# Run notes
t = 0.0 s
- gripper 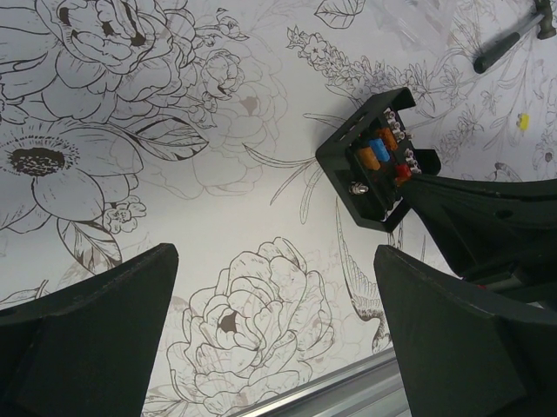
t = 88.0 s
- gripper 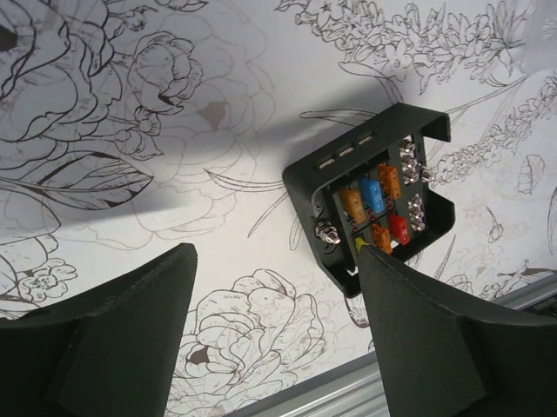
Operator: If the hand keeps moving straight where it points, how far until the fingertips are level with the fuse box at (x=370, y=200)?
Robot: About 3.7 cm.
